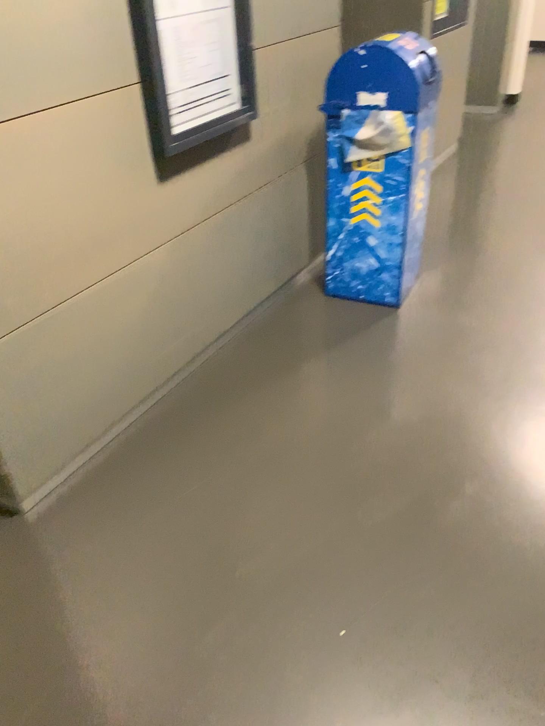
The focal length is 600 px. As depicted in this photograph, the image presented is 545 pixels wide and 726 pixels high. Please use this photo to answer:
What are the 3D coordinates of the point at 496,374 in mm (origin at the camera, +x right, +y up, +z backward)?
(864, -74, -2314)

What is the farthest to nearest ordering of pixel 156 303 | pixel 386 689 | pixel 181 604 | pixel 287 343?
pixel 287 343
pixel 156 303
pixel 181 604
pixel 386 689

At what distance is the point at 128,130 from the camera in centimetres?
180

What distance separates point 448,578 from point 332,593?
31cm

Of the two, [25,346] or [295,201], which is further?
[295,201]

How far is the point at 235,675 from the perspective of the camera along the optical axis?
141 centimetres

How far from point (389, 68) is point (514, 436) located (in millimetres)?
1420

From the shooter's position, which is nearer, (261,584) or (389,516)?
(261,584)

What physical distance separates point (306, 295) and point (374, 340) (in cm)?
52

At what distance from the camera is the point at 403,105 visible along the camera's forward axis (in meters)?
2.32

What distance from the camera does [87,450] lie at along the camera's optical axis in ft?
6.59

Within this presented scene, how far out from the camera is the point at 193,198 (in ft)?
7.07

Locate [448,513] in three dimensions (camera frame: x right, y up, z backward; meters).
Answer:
(0.52, -0.46, -1.77)

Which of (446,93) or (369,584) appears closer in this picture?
(369,584)

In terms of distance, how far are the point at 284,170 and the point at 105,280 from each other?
114 cm

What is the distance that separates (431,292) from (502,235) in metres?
0.85

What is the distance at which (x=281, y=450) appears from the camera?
6.64 feet

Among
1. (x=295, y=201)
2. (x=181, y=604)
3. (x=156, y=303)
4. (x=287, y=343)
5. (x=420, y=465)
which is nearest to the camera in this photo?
(x=181, y=604)

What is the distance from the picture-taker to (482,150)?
15.6 feet

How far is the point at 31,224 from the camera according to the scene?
1.59m

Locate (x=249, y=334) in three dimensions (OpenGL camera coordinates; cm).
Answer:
(-9, 9, -265)

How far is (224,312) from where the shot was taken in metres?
2.56

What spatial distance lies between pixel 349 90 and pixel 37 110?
1.28 m
